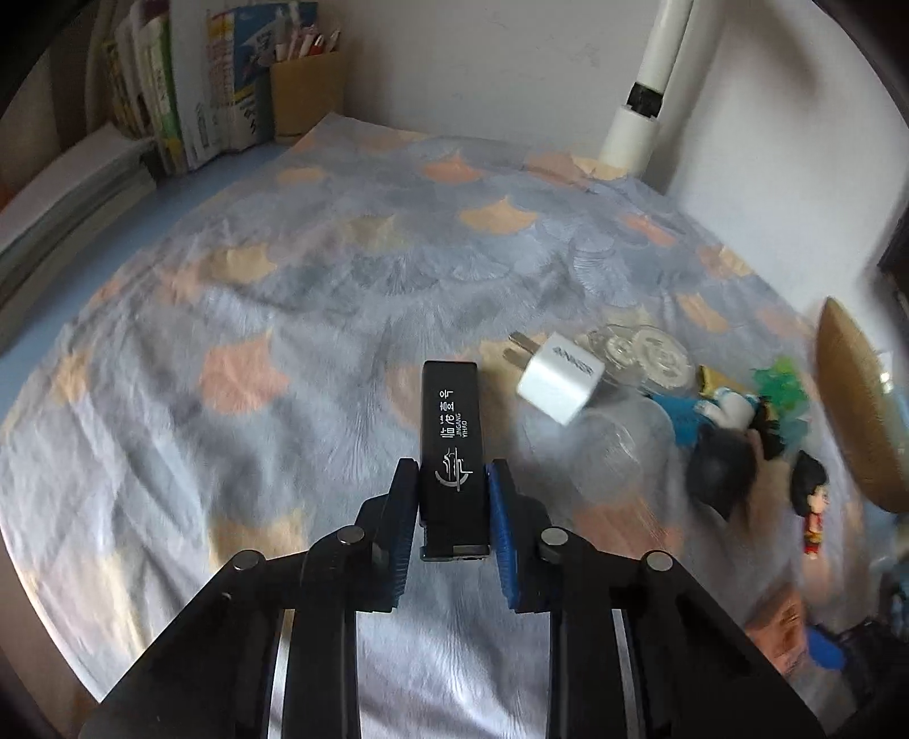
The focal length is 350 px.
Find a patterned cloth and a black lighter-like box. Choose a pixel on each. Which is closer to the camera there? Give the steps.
Patterned cloth: pixel (232, 393), depth ~ 13.6 cm
Black lighter-like box: pixel (453, 476), depth ~ 11.4 cm
Comparison: 11.4 < 13.6
Closer to the camera: black lighter-like box
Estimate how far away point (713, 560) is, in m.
0.12
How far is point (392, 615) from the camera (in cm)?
9.8
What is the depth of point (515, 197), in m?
0.26
